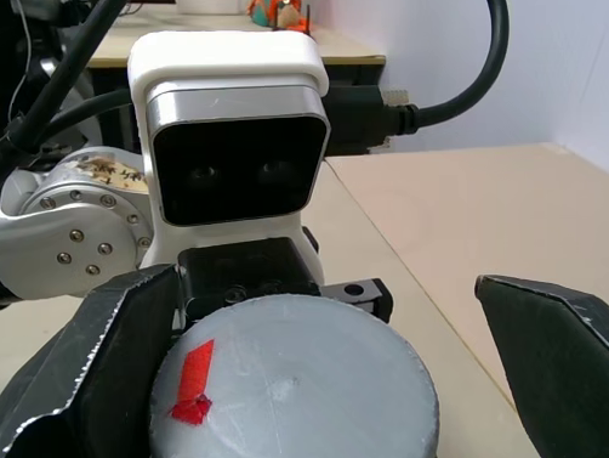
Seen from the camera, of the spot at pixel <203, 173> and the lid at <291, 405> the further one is the spot at pixel <203, 173>.
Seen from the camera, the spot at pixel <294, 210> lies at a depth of 13.7 centimeters.
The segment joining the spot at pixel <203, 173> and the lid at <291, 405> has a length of 6.2 centimeters.
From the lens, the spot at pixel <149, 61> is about 10.5 centimeters away.
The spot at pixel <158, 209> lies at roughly 12.7 centimeters from the camera.
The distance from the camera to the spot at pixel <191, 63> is 10.5 centimeters.
